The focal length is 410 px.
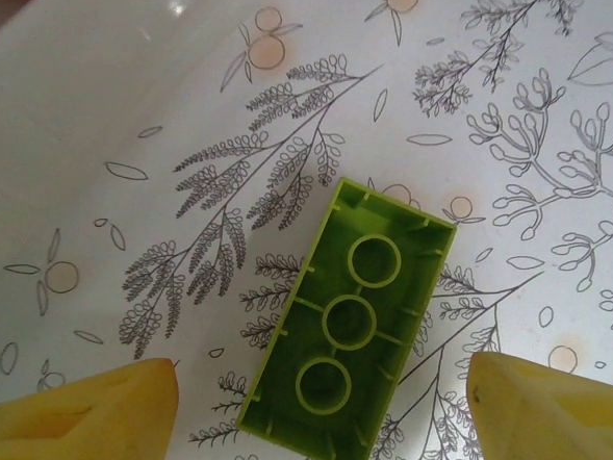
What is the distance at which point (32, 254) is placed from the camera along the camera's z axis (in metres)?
0.12

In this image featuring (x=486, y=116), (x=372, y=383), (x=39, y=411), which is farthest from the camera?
(x=486, y=116)

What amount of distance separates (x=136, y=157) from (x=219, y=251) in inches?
1.46

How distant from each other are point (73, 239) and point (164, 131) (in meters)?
0.04

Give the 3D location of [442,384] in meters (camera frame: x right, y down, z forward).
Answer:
(0.040, 0.045, 0.117)

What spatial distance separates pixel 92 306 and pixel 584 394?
11.9 centimetres

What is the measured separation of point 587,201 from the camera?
0.12 meters

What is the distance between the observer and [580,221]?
4.88 inches

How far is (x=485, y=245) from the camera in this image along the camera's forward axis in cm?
12.2

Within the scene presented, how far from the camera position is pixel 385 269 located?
0.350 feet

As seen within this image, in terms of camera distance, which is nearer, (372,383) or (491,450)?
(491,450)

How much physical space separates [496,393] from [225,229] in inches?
3.16

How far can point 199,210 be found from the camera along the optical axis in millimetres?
120

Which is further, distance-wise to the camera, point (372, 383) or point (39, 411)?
point (372, 383)

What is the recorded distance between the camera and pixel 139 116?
0.399 feet

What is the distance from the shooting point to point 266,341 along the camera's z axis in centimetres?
11.6

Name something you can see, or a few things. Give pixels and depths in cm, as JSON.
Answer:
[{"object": "flowered desk", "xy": [561, 186], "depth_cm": 12.5}]

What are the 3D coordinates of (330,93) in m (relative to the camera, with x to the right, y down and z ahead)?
(0.007, -0.042, 0.125)
